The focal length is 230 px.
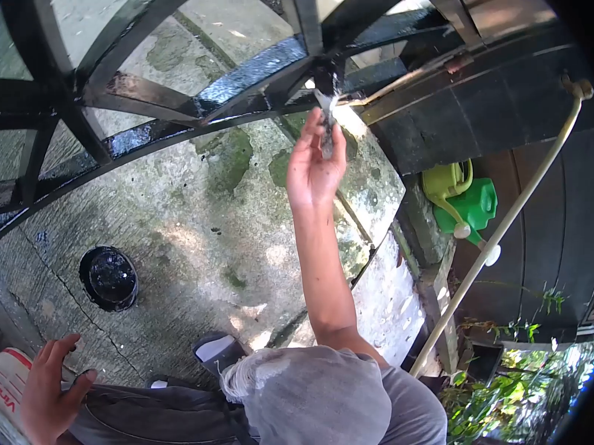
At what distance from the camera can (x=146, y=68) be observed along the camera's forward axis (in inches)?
14.24

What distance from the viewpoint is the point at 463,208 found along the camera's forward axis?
26.67 inches

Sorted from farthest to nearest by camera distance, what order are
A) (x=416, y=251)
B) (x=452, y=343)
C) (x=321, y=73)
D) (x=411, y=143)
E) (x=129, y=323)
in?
(x=452, y=343) → (x=416, y=251) → (x=411, y=143) → (x=129, y=323) → (x=321, y=73)

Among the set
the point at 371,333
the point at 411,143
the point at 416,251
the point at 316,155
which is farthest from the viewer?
the point at 416,251

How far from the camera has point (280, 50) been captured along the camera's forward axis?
207mm

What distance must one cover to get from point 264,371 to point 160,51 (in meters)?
0.665

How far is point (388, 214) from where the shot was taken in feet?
2.051

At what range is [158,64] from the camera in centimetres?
36.9

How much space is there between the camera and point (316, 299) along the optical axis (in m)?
0.343

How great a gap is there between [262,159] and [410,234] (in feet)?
2.347

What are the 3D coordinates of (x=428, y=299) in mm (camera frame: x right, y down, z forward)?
(652, 369, 934)

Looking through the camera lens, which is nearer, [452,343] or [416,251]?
[416,251]

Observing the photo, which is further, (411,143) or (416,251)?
(416,251)

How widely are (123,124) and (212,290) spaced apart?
0.438 m

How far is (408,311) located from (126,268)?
1.102 metres

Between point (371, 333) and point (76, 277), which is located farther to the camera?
point (371, 333)

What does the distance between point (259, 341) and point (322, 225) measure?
0.394 m

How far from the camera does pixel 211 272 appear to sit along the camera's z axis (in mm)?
469

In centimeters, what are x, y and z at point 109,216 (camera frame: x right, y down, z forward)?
(-40.4, -1.3, 37.3)

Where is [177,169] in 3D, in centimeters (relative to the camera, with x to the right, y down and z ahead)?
(-24.6, -11.2, 42.0)

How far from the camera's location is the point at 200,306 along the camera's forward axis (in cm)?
46.5

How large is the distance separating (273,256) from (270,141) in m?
0.257

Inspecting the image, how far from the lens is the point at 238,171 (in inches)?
18.19
